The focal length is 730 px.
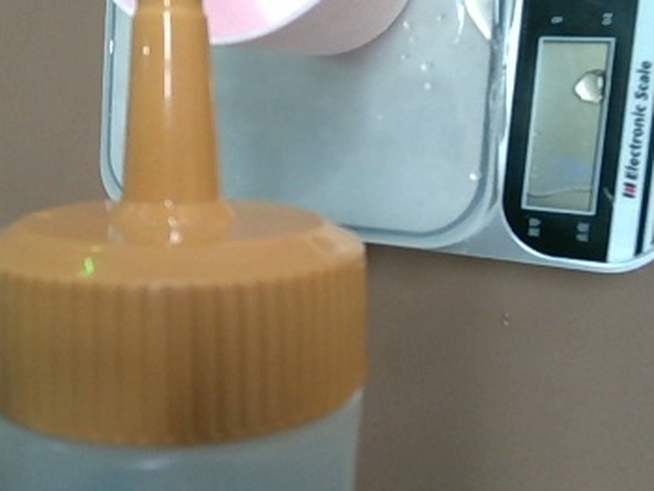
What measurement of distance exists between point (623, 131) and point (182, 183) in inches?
7.14

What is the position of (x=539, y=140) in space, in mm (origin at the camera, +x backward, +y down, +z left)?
(-236, -33, -67)

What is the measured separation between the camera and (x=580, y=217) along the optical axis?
236 mm

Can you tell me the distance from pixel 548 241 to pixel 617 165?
0.102 ft

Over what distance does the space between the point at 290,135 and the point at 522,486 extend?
5.98 inches

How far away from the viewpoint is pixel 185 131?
0.09 meters

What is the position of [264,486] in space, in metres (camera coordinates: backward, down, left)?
(-0.081, 0.027, 0.007)

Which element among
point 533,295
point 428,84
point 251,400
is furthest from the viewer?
point 533,295

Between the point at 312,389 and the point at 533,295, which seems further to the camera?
the point at 533,295

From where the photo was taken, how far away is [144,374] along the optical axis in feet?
0.23

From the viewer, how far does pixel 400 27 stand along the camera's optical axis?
230 millimetres

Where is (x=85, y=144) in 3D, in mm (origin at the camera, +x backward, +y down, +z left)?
(-317, -46, 110)

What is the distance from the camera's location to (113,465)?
7.2 centimetres

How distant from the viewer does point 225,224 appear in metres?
0.09

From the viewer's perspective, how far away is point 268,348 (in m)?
0.08

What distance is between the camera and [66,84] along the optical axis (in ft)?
1.04

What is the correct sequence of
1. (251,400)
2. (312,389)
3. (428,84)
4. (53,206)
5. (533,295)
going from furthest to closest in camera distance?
(53,206) > (533,295) > (428,84) > (312,389) > (251,400)

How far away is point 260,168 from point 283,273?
0.17 m

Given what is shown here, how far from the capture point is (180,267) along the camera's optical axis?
2.90 inches

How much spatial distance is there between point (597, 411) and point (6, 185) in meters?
0.27

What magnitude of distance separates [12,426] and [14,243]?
20 millimetres

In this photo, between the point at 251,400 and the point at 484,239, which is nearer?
the point at 251,400

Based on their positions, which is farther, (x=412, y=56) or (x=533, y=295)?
(x=533, y=295)
